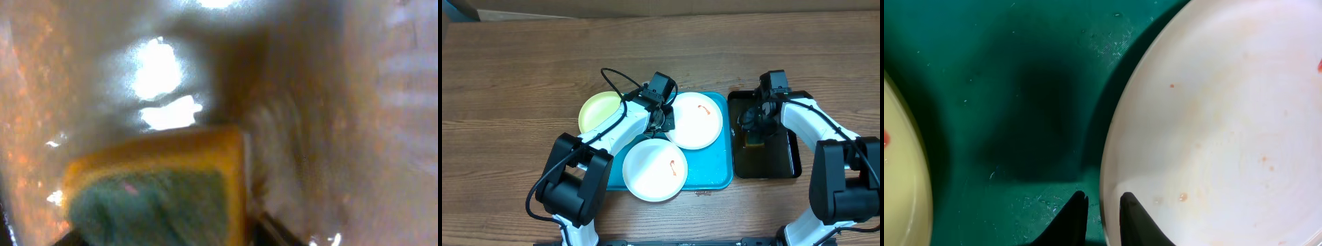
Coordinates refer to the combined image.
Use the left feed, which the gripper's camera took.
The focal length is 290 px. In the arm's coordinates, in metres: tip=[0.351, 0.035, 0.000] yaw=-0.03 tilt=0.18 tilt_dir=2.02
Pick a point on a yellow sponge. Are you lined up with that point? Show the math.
Yellow sponge: pixel (163, 195)
Going straight down, the gripper lands at: (178, 227)
Gap right in the picture ~ -0.003 m
Gap up in the picture ~ 0.022 m
Picture right, in the arm's axes = (cos(yaw), sin(yaw)) = (cos(-0.03), sin(-0.03)) = (1.000, -0.030)
Picture up, in the arm's axes = (-sin(yaw), cos(yaw)) = (0.030, 1.000)
Move = gap right * picture right + gap up * picture up = -0.003 * (1.000, -0.030) + 0.022 * (0.030, 1.000) = (-0.002, 0.022) m
New position = tip + move = (0.351, 0.035) + (-0.002, 0.022) = (0.349, 0.057) m
Length of the move = sqrt((-0.002)**2 + 0.022**2) = 0.022 m
Lined up (within 0.02 m)? 0.022 >= 0.02, so no
